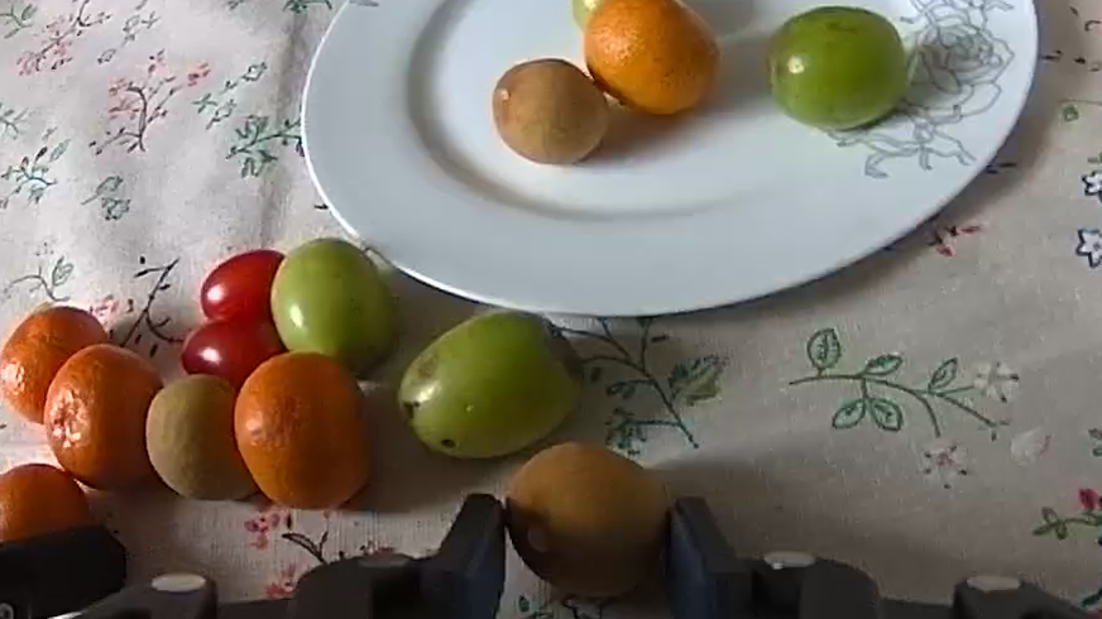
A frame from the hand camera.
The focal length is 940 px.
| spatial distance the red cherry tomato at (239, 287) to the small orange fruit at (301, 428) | 2.4 inches. |
